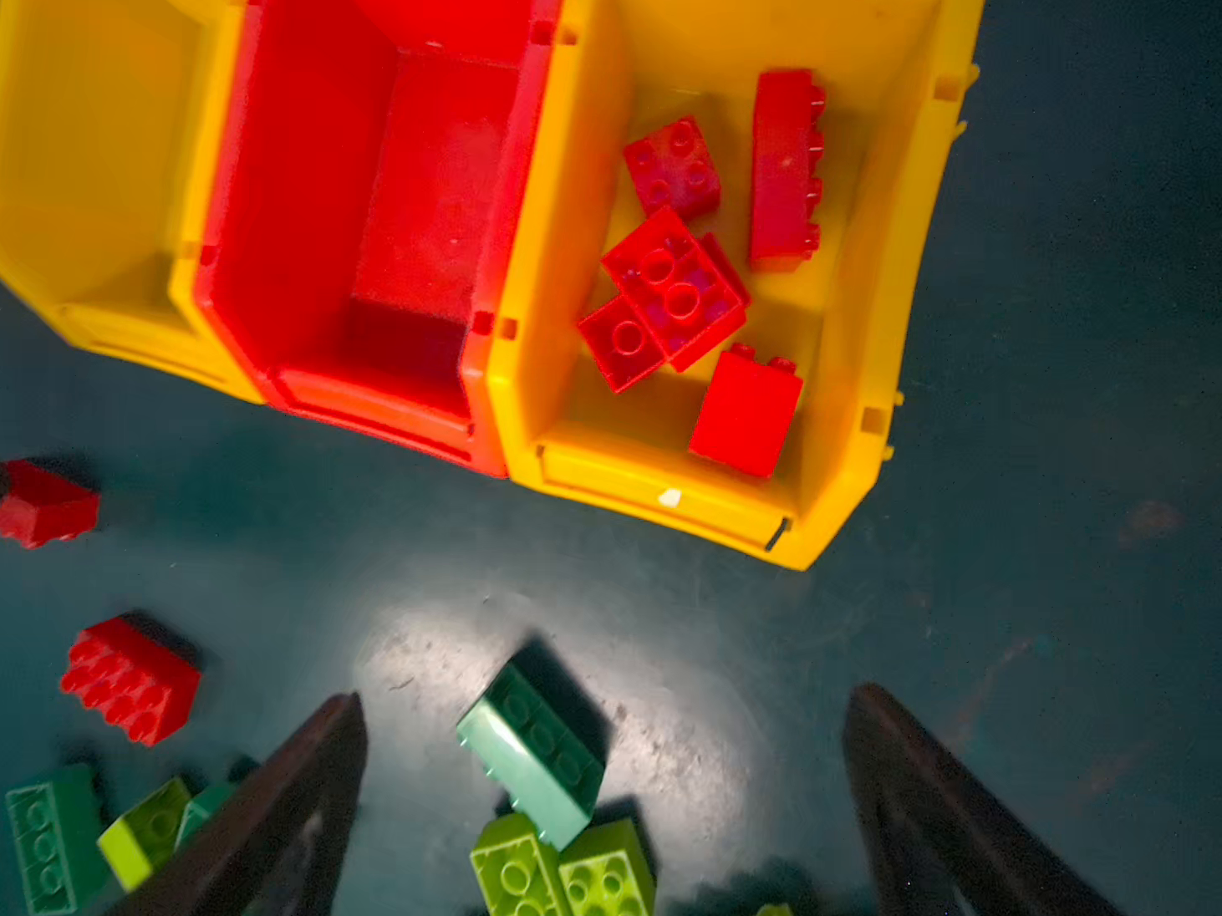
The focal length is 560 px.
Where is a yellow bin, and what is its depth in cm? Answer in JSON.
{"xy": [686, 16], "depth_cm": 19.2}
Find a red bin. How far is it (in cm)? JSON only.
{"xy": [396, 33], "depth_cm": 25.1}
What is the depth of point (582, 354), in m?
0.246
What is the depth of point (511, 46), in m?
0.242
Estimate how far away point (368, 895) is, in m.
0.286
